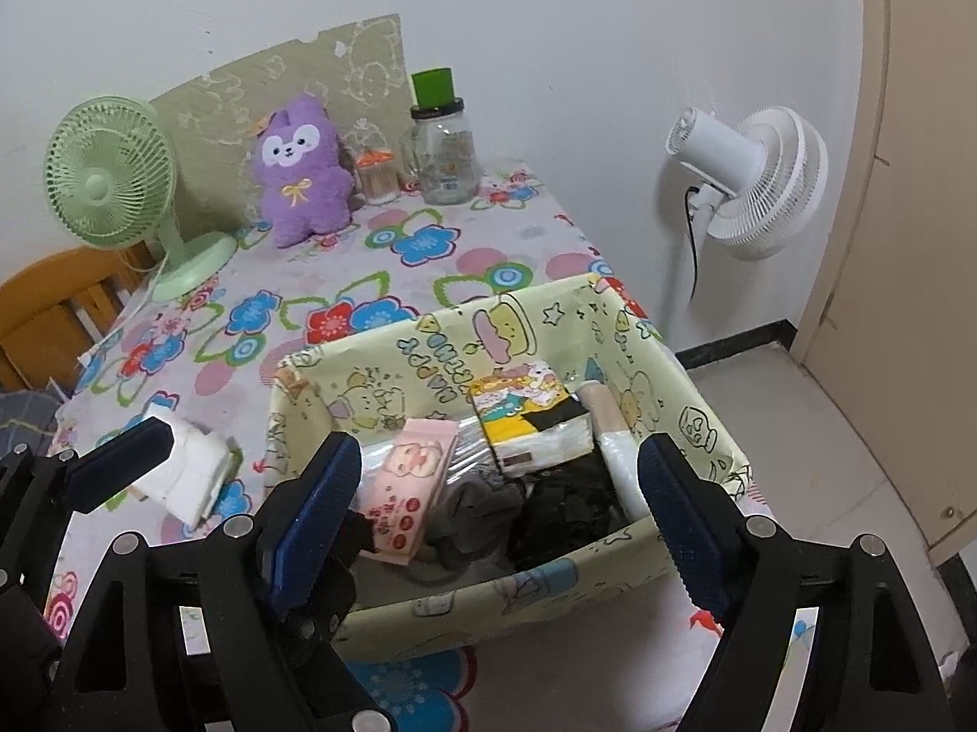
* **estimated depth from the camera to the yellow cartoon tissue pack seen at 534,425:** 8.0 inches
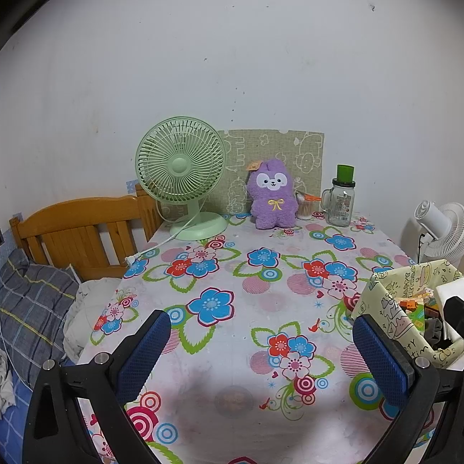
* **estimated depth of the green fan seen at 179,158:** 17.0 inches
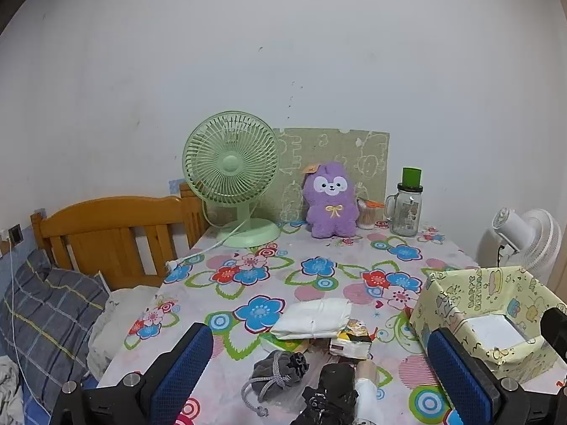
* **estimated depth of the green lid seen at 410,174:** 25.3 inches
